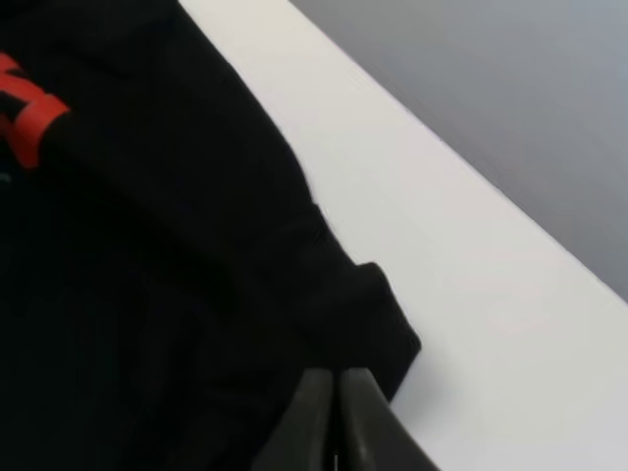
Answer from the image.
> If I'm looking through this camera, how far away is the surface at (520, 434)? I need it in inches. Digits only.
10.5
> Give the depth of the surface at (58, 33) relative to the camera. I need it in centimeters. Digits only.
24.1
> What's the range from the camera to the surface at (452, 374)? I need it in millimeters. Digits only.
264
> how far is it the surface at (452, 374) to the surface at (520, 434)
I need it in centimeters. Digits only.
4.1
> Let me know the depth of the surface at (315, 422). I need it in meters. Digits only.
0.094
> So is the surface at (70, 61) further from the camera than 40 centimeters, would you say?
No.
